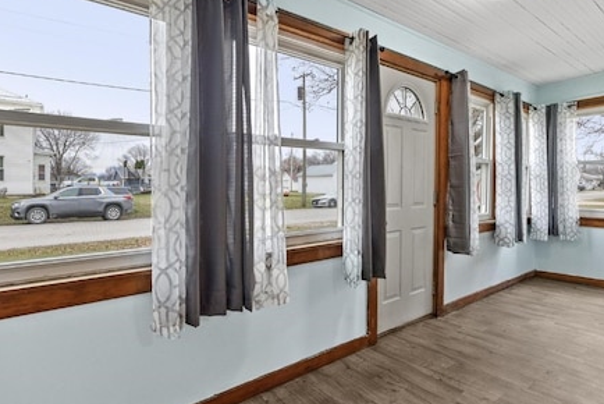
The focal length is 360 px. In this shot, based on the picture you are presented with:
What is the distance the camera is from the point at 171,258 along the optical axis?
1.61 metres

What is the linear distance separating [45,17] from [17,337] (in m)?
1.34

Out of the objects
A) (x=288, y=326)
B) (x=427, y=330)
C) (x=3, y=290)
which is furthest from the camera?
(x=427, y=330)

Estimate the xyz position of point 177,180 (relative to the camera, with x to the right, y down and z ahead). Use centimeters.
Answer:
(-58, -10, 161)

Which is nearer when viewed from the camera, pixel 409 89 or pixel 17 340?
pixel 17 340

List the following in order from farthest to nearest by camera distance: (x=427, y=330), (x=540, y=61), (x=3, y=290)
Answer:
(x=540, y=61) → (x=427, y=330) → (x=3, y=290)

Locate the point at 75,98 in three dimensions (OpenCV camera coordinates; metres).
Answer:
(-1.02, -0.47, 1.55)

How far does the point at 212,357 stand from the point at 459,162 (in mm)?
2632

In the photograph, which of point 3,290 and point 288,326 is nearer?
point 3,290

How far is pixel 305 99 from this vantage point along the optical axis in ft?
7.99

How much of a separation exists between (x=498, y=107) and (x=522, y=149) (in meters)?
0.56

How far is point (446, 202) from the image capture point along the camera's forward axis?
3.36 metres

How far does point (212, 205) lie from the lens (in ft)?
5.72

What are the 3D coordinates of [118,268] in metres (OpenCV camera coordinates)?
(-0.87, 0.31, 1.66)

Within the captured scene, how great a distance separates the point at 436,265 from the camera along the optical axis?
333cm

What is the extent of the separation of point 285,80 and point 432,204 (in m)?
1.79

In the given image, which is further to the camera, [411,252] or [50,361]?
[411,252]

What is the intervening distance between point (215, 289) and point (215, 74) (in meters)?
1.05

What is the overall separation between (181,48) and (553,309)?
3949mm

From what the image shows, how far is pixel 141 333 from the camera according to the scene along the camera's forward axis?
168 cm

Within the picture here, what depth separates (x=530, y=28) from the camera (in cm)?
295

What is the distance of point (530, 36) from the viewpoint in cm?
311

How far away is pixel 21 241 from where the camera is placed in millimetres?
1466
